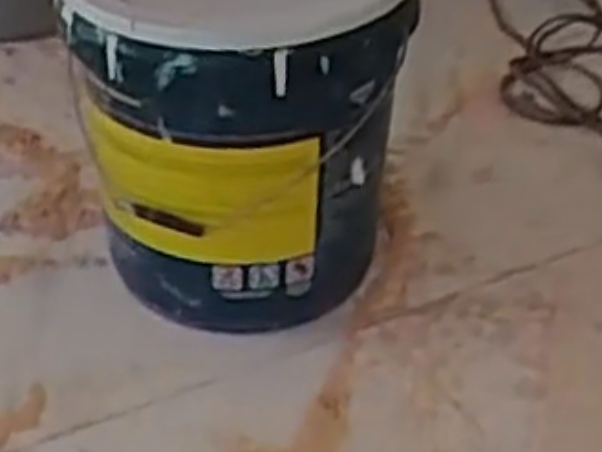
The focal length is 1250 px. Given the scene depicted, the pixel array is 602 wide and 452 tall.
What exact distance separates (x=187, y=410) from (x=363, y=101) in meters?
0.298

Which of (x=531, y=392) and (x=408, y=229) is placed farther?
(x=408, y=229)

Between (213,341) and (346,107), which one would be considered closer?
(346,107)

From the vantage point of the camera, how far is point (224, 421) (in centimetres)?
105.3

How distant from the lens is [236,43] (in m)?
0.922

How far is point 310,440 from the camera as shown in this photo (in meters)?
1.037

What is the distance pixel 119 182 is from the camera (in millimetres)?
1053

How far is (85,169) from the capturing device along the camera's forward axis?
4.235 ft

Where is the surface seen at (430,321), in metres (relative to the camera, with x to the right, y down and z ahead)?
(0.117, 0.087, 1.156)

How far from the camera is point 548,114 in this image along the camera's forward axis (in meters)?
1.399

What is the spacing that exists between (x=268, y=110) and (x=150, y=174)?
12.3 cm

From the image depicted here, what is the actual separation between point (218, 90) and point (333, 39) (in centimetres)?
9.5

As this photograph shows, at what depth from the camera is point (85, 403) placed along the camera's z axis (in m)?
1.065

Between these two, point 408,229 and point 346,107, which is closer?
point 346,107

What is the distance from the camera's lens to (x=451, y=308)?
46.09 inches

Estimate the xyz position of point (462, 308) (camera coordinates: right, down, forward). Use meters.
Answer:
(0.145, 0.075, 1.165)

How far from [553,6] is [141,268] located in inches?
26.86

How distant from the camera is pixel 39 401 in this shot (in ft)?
3.508

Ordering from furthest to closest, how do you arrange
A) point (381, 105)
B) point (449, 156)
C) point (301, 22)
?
point (449, 156) → point (381, 105) → point (301, 22)

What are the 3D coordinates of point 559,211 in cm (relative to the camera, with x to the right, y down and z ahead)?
(25.3, -1.4, 127.6)

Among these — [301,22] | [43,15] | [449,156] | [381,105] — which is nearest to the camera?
[301,22]

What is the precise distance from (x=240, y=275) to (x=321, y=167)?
0.411 ft

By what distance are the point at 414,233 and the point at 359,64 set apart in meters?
0.297
